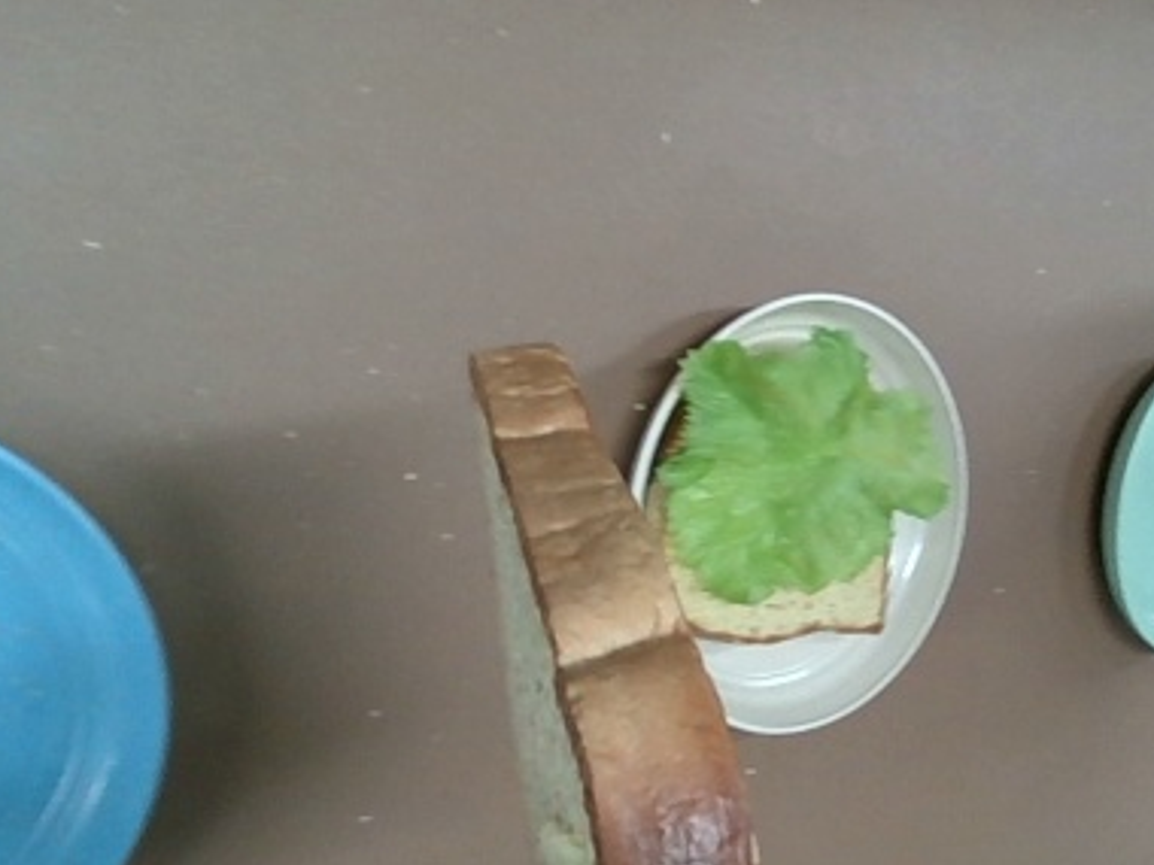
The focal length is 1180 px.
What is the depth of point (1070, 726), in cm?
74.0
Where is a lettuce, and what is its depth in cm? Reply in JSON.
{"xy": [803, 456], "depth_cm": 49.9}
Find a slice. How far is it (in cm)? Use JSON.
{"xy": [633, 775], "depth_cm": 13.2}
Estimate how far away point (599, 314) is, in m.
0.474
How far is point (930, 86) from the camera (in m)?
0.566
